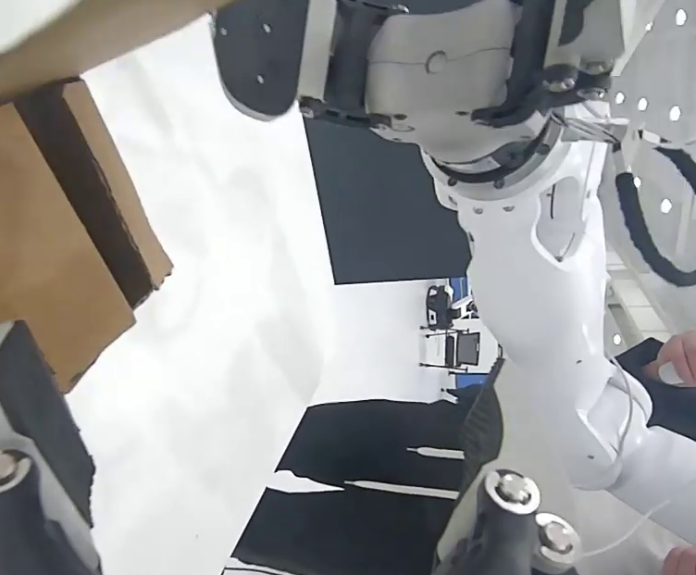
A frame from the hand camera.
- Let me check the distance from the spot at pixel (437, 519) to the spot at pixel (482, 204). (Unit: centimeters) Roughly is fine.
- About 60cm
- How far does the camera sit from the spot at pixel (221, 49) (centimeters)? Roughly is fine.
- About 16cm
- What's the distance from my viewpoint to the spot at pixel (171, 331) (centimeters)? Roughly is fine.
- About 30cm
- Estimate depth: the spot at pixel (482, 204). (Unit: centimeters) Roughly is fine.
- About 30cm
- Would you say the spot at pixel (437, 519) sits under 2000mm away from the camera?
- Yes
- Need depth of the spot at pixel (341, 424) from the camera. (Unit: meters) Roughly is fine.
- About 0.89m
